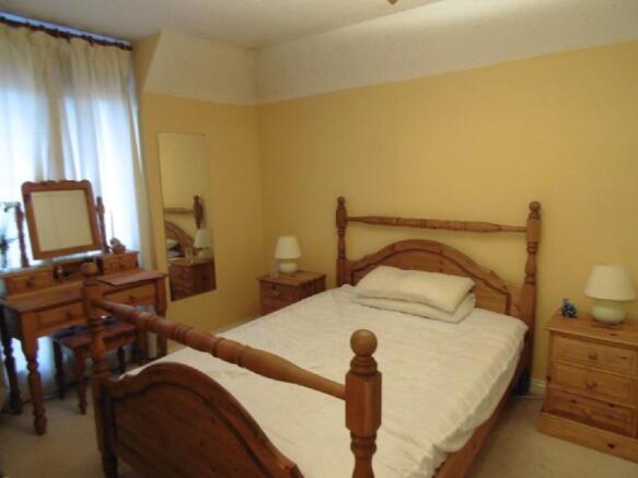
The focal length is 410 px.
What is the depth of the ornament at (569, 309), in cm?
234.5
